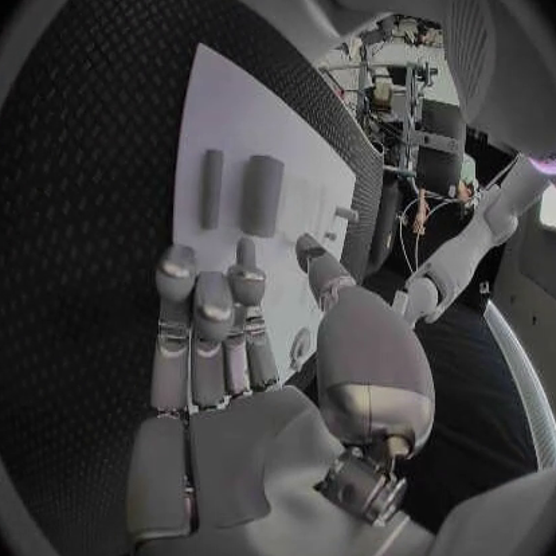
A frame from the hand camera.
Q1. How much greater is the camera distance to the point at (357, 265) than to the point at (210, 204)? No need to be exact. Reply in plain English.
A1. It's 0.43 m deeper.

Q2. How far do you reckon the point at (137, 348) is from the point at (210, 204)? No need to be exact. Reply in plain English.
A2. My estimate is 0.12 m.

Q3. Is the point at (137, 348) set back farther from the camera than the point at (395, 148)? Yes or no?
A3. No

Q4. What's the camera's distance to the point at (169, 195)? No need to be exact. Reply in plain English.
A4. Estimated at 0.12 m.

